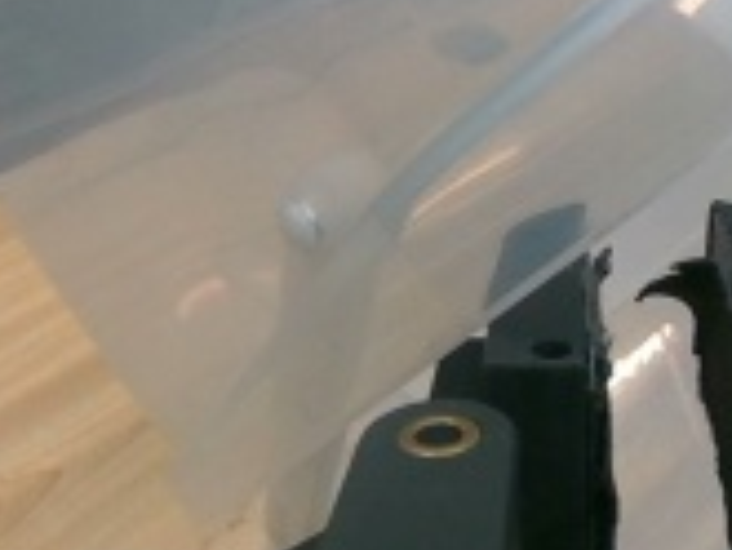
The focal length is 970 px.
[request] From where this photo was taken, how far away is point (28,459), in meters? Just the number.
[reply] 0.370
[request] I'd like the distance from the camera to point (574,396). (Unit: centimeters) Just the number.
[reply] 8.0
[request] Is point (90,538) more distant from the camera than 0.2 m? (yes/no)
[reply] Yes
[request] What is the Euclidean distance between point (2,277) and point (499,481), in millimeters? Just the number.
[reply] 404
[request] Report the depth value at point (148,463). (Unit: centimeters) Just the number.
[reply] 36.3
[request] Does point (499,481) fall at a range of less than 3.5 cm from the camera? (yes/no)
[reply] No
